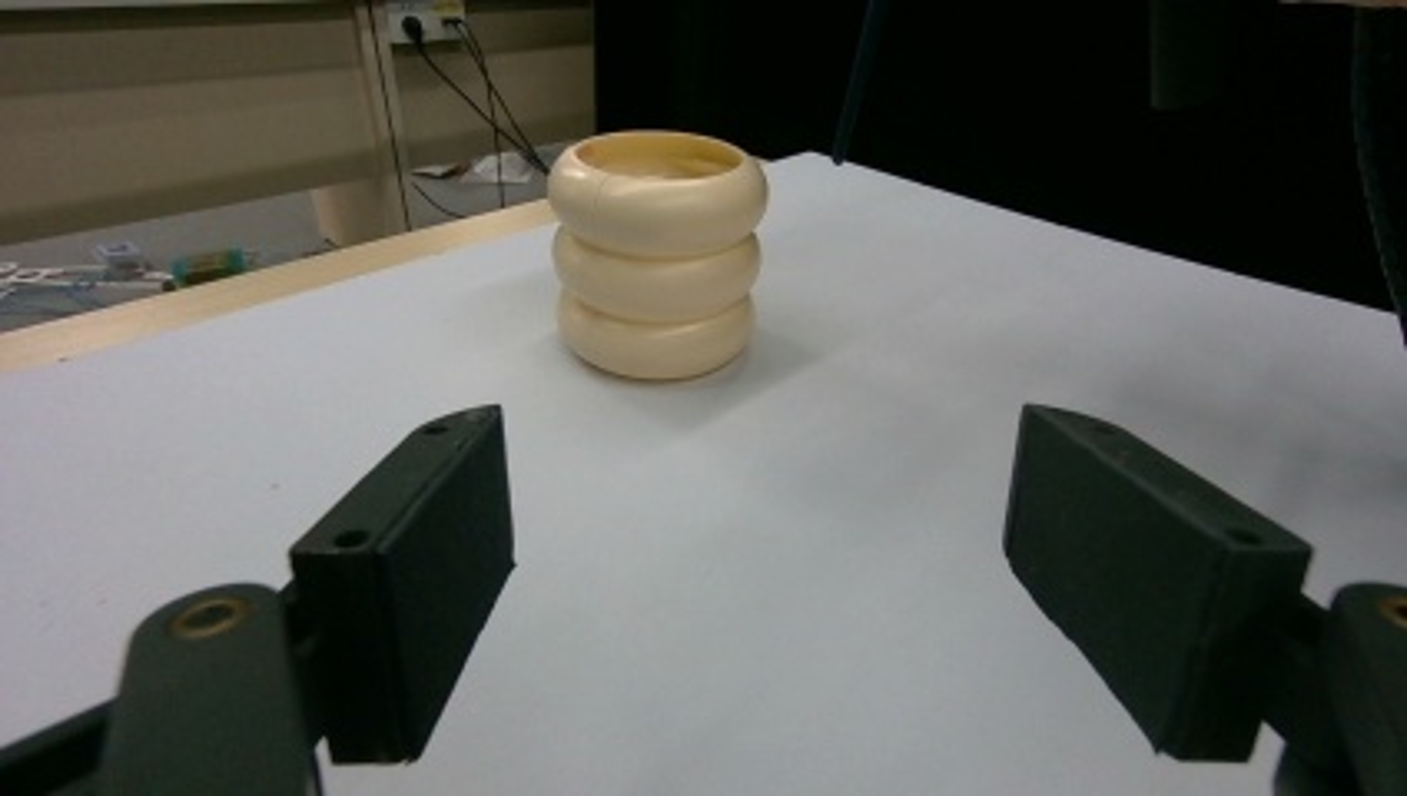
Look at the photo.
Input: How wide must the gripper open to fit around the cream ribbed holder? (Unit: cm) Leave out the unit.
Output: 9.6
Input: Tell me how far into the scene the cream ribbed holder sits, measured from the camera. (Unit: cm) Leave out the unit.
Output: 30.0
